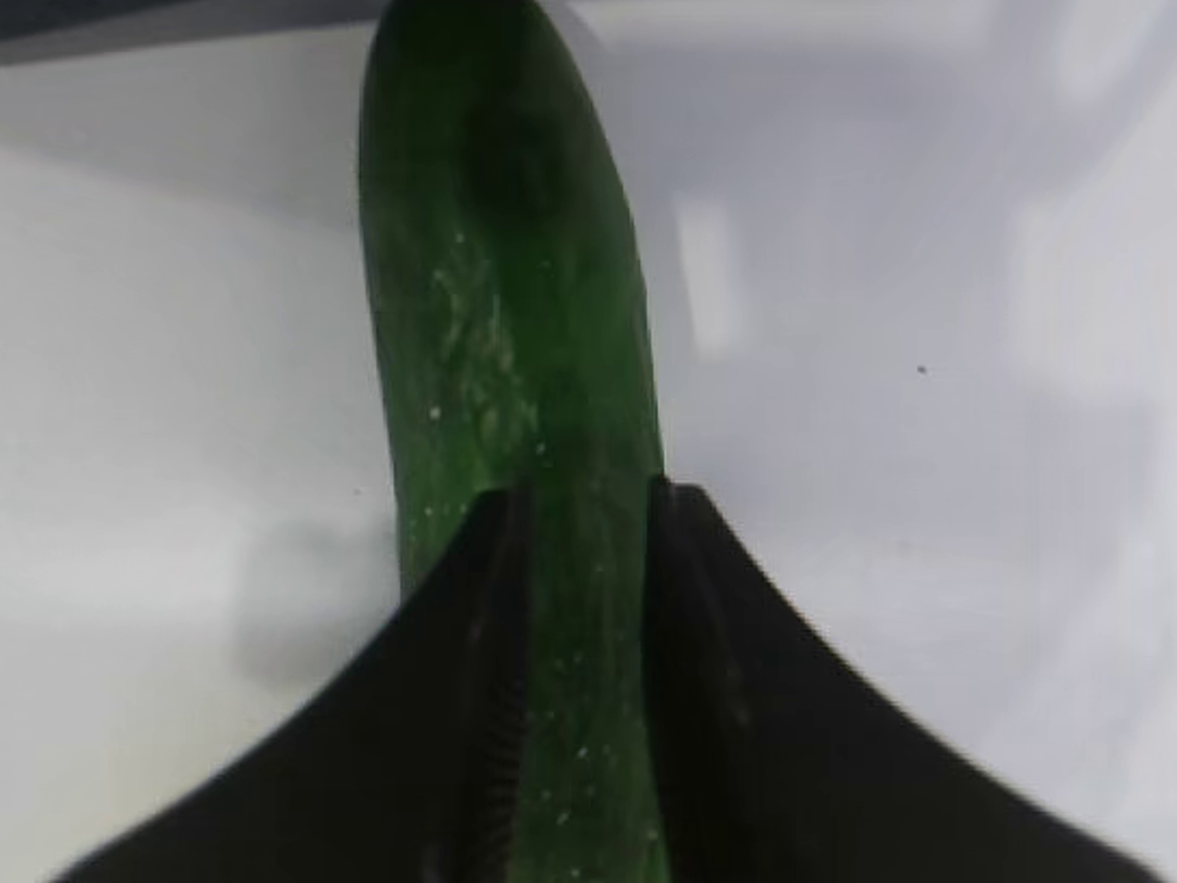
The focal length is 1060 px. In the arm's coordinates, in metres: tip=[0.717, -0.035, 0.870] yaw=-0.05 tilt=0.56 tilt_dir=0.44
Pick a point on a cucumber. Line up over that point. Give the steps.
Cucumber: pixel (513, 407)
Where the gripper would land: (583, 547)
Gap right in the picture: about -0.007 m
Gap up in the picture: about 0.016 m
Picture right, in the arm's axes = (cos(yaw), sin(yaw)) = (cos(-0.05), sin(-0.05)) = (0.999, -0.050)
Picture up, in the arm's axes = (-sin(yaw), cos(yaw)) = (0.050, 0.999)
Move = gap right * picture right + gap up * picture up = -0.007 * (0.999, -0.050) + 0.016 * (0.050, 0.999) = (-0.006, 0.016) m
Target = tip + move = (0.717, -0.035) + (-0.006, 0.016) = (0.711, -0.019) m
Length of the move = sqrt((-0.006)^2 + 0.016^2) = 0.017 m
Lined up before moving (within 0.02 m)? 0.017 < 0.02, so yes
